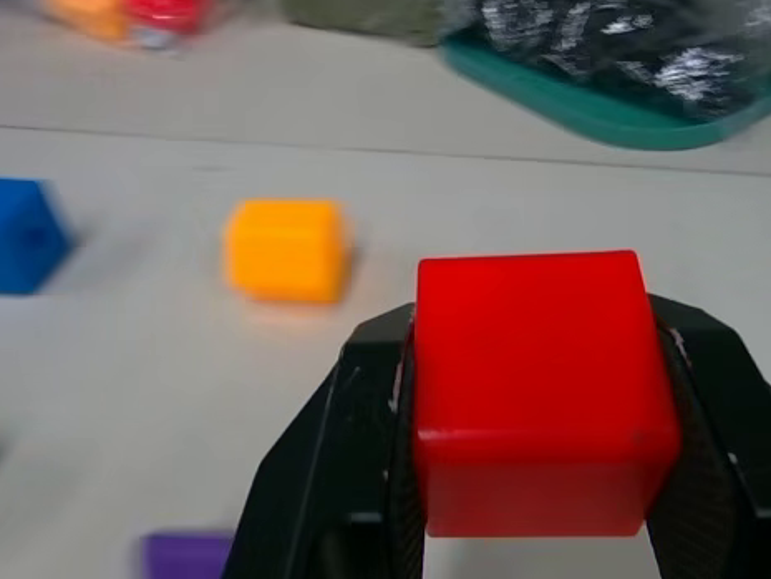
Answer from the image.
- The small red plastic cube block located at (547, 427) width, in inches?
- 1.1 in.
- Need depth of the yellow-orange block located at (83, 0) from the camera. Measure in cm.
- 39.0 cm.
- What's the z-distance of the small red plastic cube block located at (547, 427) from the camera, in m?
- 0.070 m.
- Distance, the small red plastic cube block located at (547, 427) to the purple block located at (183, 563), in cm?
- 8.3 cm.
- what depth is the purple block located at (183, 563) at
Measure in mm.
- 116 mm.
